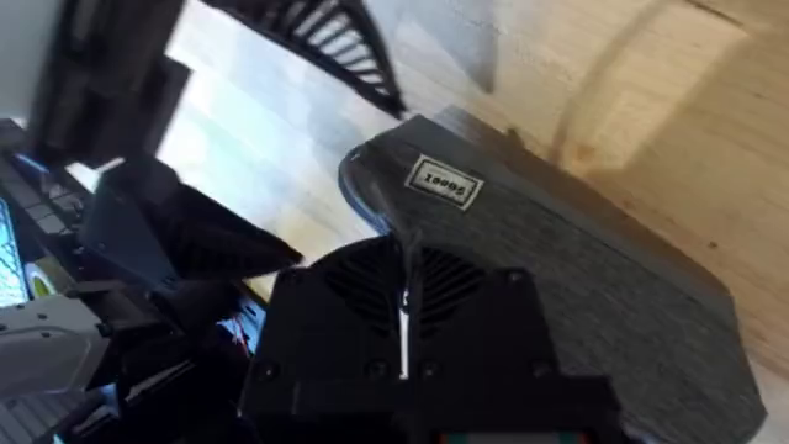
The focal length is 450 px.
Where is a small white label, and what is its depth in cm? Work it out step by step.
Pixel: (437, 179)
Opposite edges: (412, 169), (475, 195)
Size in the image = sqrt((475 - 412)**2 + (195 - 169)**2) = 68 px
Real size ~ 3.4 cm
Distance = focal length * real size / size in the image = 450 * 3.4 / 68 = 22.5 cm
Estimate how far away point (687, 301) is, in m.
0.22
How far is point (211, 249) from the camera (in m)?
0.23
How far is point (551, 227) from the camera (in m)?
0.22
